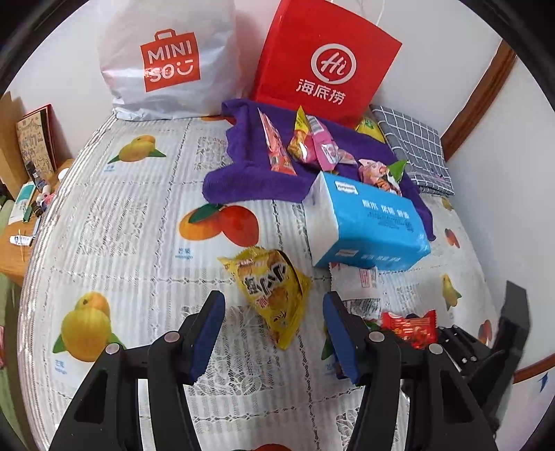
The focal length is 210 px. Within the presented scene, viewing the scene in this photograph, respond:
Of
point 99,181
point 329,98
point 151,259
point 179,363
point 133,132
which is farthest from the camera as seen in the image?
point 329,98

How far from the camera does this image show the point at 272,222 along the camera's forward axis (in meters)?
0.234

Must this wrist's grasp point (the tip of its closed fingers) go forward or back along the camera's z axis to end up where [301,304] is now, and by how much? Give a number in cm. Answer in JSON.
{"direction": "forward", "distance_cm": 5.1}

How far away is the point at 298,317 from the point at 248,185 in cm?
14.3

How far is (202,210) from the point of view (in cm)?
21.4

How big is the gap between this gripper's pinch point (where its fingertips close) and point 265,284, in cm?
1.5

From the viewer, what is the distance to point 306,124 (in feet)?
0.834

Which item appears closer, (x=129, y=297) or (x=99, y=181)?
(x=129, y=297)

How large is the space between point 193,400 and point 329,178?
242 mm

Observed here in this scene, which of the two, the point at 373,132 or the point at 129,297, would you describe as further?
the point at 373,132

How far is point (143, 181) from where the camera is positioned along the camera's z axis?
21.3cm

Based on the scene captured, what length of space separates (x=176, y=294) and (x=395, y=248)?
0.220m

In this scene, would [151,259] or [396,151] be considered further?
[396,151]

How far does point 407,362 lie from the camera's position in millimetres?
60

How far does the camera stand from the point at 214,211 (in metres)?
0.217

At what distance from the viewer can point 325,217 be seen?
0.201m

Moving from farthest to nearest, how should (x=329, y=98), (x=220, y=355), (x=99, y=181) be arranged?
(x=329, y=98) → (x=99, y=181) → (x=220, y=355)

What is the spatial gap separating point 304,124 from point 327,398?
1.039 ft

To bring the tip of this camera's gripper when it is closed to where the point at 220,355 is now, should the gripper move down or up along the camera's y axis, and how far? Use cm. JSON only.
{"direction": "down", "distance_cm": 5.5}

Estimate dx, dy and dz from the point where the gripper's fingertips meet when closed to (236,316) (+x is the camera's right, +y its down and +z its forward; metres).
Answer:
(-0.031, 0.029, 0.040)

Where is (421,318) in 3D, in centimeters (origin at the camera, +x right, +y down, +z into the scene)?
(16.2, 8.5, 18.0)

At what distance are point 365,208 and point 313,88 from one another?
0.269 meters

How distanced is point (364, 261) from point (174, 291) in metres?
0.191

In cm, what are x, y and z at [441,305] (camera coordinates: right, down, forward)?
(26.2, 10.1, 24.6)

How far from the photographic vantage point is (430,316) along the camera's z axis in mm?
178

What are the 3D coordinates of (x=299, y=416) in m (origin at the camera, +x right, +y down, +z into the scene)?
(0.022, 0.147, 0.134)

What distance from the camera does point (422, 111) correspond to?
17.67 inches
